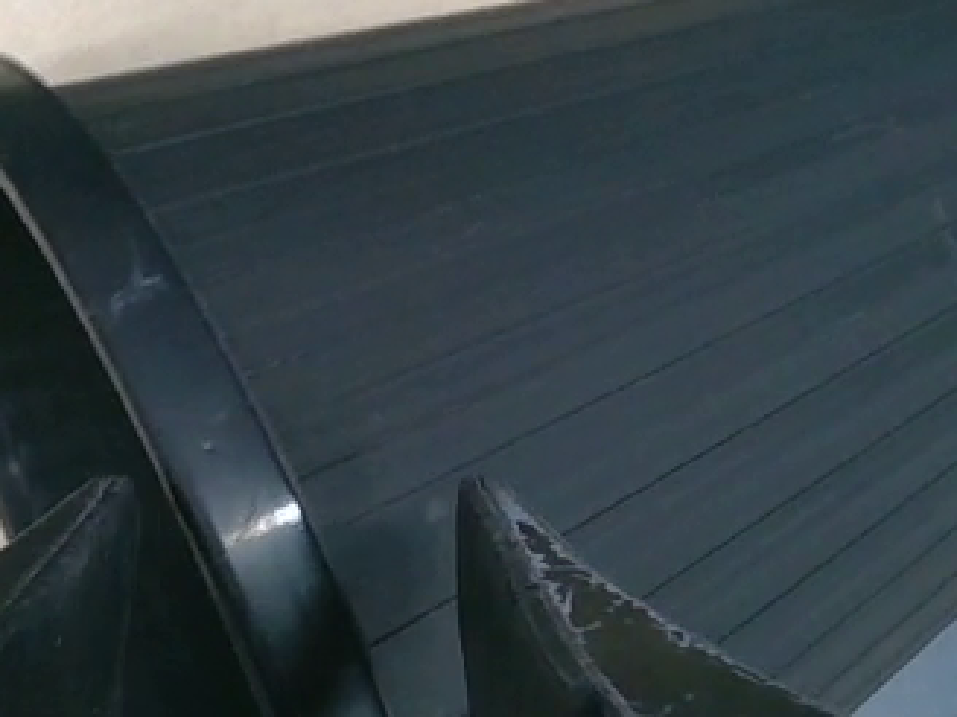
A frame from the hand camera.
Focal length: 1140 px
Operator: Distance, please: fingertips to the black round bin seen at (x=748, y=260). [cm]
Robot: Approx. 9.2 cm
